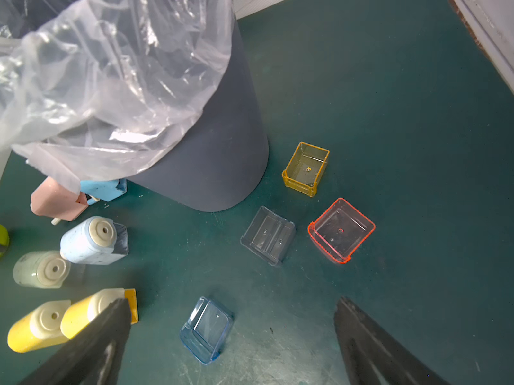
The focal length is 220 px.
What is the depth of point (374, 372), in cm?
7.5
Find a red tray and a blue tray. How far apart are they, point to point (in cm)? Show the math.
Red tray: pixel (341, 230), depth ≈ 28.4 cm
Blue tray: pixel (206, 328), depth ≈ 30.3 cm
Gap in the image plane ≈ 22.2 cm
Depth gap = 30.3 - 28.4 = 1.9 cm
Distance = √(gap in the image plane² + depth gap²) = √(22.2² + 1.9²) = 22.3 cm
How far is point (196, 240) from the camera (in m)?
0.355
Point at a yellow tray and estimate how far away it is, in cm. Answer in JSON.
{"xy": [306, 168], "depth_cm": 32.0}
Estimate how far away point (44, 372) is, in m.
0.062
